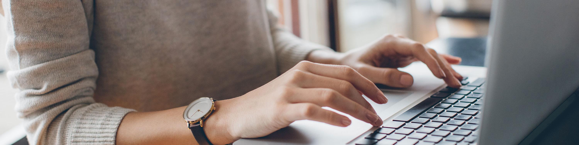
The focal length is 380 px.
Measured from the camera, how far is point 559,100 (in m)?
0.43

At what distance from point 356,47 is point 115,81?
2.14 meters

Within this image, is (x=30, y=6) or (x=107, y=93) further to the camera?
(x=107, y=93)

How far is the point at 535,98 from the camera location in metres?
0.35

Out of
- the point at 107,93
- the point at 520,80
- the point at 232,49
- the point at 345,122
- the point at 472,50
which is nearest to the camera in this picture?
the point at 520,80

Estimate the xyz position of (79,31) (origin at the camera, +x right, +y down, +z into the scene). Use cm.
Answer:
(-30, -6, 55)

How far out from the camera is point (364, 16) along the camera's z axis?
276 centimetres

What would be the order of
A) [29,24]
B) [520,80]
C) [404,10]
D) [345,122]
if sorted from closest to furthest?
1. [520,80]
2. [345,122]
3. [29,24]
4. [404,10]

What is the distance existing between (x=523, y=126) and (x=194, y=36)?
57 centimetres

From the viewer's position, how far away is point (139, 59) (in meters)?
0.68

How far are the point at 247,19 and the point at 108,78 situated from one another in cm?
30

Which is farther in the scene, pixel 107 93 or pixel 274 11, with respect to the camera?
pixel 274 11

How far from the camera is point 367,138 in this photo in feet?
1.33

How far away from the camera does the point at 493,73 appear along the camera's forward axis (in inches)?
11.2

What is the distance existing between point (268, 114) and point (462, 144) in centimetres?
20

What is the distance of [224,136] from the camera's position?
461 mm

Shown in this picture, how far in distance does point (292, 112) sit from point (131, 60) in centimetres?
40

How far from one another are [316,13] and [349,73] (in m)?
1.67

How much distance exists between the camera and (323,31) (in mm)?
2160

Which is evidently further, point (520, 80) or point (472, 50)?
point (472, 50)

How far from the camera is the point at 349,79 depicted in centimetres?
46

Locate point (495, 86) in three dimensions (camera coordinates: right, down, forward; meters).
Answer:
(0.16, 0.01, 0.29)

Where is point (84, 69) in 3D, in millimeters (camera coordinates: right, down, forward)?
(-293, -4, 545)
